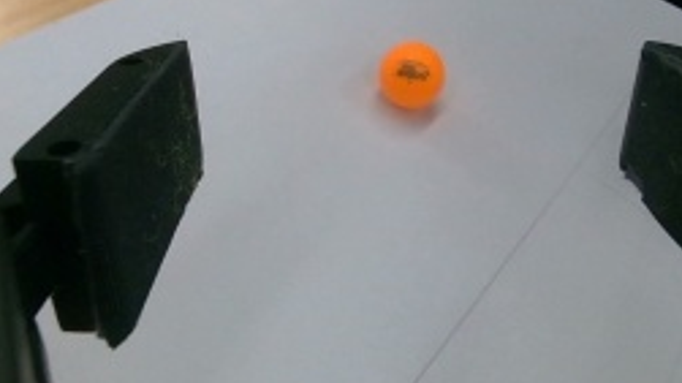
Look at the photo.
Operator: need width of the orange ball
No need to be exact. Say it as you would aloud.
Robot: four centimetres
